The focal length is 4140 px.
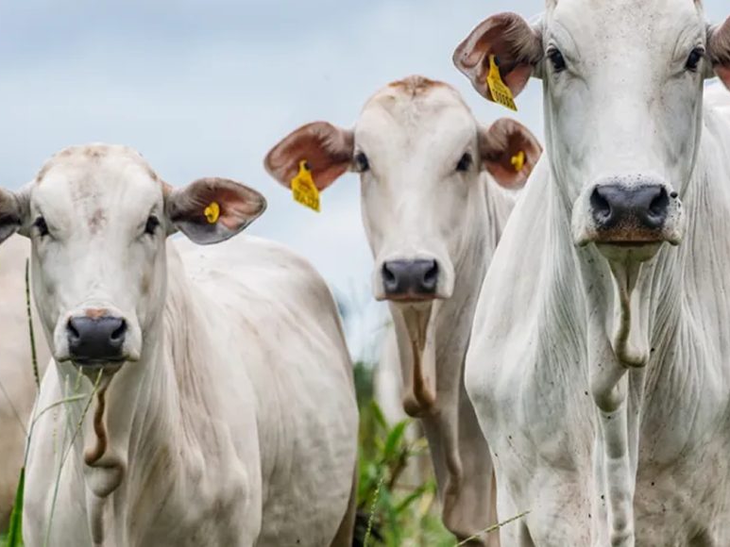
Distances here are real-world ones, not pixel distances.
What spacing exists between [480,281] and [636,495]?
7.62 metres

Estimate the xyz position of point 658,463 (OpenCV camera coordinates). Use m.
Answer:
(0.79, 0.51, 11.10)

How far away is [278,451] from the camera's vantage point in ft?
54.6

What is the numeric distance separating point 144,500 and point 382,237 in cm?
345

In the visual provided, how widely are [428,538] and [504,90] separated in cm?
1032

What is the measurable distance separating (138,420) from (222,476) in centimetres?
60

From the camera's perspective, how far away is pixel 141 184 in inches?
545

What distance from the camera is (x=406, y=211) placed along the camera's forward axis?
57.4ft

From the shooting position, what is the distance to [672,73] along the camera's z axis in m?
10.4

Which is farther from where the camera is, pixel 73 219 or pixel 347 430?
pixel 347 430

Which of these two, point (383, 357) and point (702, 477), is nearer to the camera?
point (702, 477)

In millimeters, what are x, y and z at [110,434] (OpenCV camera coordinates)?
(-852, 540, 13912)

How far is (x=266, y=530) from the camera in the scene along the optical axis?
16.7 meters

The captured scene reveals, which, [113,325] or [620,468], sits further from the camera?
[113,325]

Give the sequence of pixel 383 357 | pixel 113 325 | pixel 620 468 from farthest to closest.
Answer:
pixel 383 357
pixel 113 325
pixel 620 468

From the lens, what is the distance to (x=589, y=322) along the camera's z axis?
10.7 meters

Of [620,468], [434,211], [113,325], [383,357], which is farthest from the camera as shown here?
[383,357]

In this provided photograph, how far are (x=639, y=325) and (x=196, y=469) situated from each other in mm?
4225

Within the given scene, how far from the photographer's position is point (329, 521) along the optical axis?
17.6 metres

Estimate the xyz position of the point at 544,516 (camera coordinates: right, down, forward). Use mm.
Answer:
(485, 658, 11205)

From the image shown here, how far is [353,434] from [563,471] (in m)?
7.12

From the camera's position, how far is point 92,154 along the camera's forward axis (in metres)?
13.9

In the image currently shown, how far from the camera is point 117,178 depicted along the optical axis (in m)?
13.8
